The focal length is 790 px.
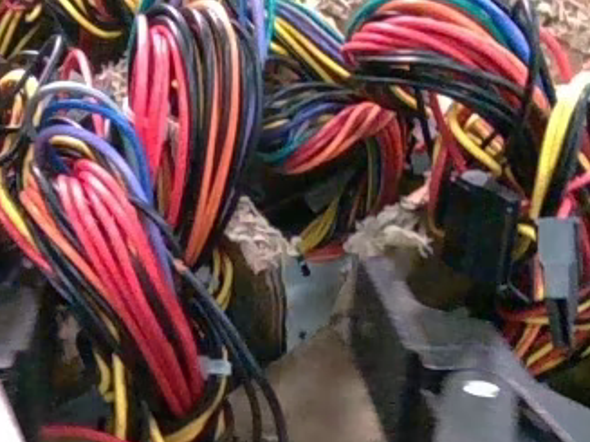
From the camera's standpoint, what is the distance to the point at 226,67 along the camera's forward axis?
0.146 m

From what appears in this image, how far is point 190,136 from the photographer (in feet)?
0.474

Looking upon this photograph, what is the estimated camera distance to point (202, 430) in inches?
5.80

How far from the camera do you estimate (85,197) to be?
0.431 feet

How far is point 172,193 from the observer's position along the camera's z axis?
14.4 cm

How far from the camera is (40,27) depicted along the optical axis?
0.233 m

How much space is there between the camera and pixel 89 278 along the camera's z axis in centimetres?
12.9

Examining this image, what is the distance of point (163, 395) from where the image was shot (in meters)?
0.141

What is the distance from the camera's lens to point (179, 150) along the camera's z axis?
144 millimetres
